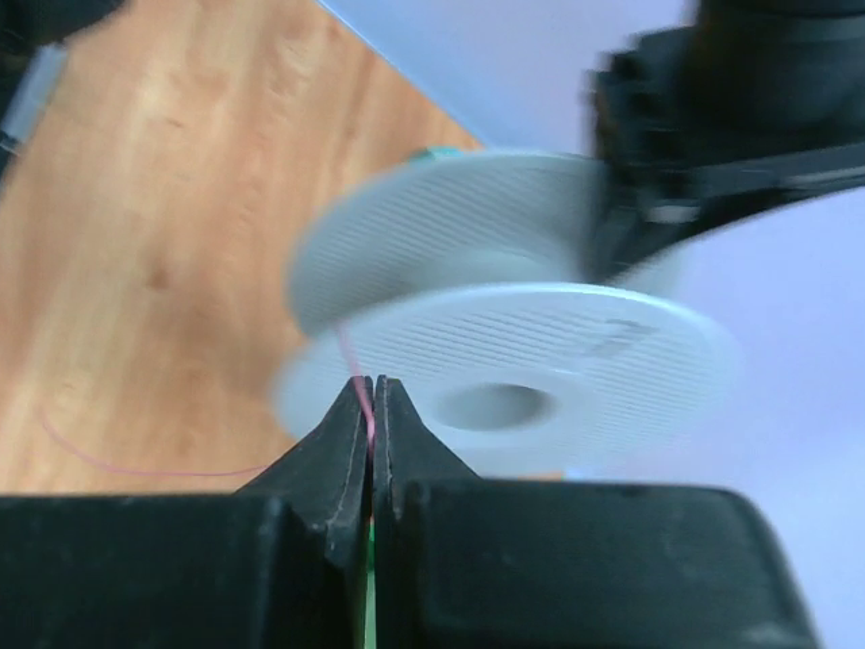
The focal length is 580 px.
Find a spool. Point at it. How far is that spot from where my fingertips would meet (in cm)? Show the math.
Where the fingertips would meet: at (348, 391), depth ≈ 14.9 cm
Spool: at (557, 371), depth ≈ 22.4 cm
Ahead = object depth − fingertip depth = 22.4 − 14.9 = 7.5 cm
Right of the fingertips ≈ 7.8 cm
Down from the fingertips ≈ 0.1 cm
Straight-line distance = √(ahead² + right² + down²) = √(7.5² + 7.8² + 0.1²) = 10.8 cm
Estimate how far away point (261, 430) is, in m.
0.48
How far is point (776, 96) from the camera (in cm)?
16.6
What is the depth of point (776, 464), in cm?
63.4
